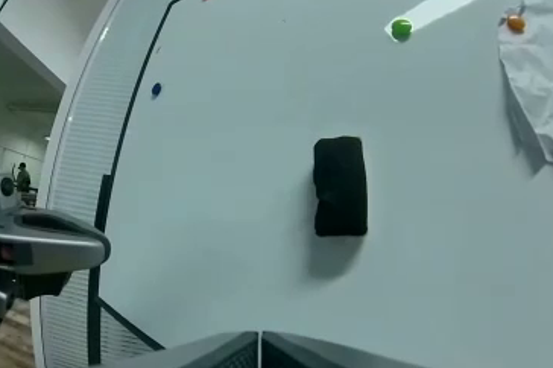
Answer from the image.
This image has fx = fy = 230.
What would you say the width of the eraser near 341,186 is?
0.054 m

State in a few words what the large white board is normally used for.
Writing and drawing with markers

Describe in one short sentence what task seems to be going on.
A robot gripper seems to be reaching for a black eraser on a whiteboard.

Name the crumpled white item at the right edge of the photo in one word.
Paper

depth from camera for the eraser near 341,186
0.225 m

